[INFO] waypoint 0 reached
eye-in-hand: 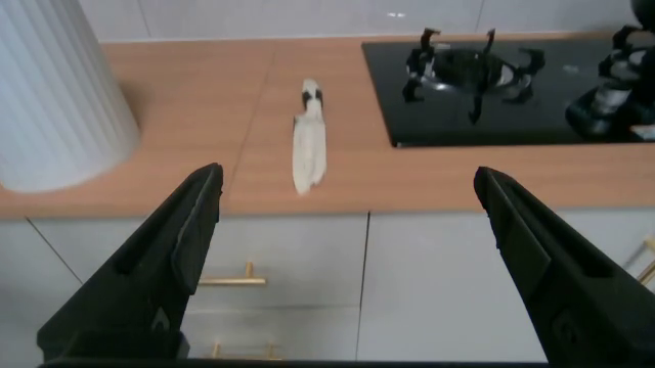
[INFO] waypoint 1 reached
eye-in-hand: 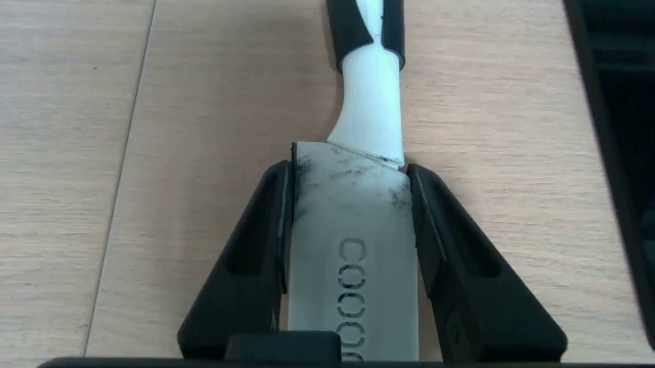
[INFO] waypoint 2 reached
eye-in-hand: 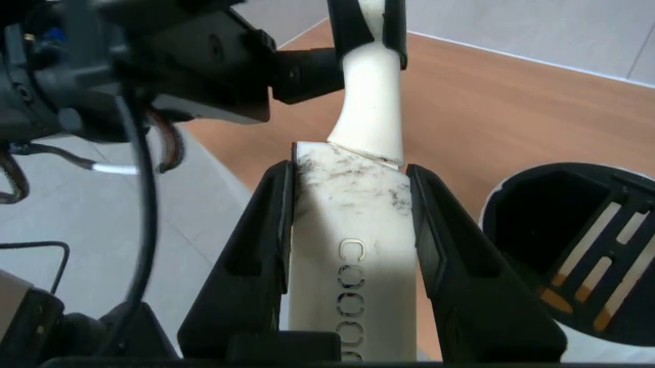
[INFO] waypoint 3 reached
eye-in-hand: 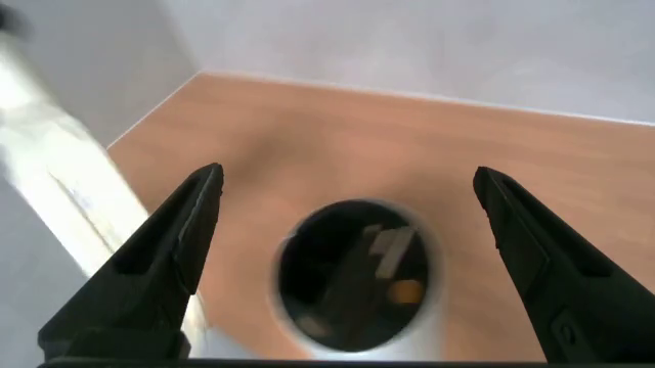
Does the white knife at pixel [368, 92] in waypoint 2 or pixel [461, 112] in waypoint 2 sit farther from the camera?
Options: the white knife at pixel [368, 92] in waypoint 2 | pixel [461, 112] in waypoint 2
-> pixel [461, 112] in waypoint 2
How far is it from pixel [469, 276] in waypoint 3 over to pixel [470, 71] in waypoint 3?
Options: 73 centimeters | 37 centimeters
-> 37 centimeters
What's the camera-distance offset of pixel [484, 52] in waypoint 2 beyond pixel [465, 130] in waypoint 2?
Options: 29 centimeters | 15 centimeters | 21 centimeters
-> 15 centimeters
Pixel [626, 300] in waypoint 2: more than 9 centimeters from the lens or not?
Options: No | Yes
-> Yes
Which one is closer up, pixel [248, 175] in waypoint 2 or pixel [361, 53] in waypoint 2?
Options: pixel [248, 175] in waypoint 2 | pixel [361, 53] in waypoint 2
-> pixel [361, 53] in waypoint 2
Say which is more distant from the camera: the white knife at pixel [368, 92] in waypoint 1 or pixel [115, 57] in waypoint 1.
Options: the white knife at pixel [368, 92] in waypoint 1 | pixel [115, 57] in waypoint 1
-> pixel [115, 57] in waypoint 1
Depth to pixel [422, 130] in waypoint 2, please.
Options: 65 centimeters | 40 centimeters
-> 65 centimeters
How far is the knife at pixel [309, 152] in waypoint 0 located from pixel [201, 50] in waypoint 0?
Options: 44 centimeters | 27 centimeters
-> 44 centimeters
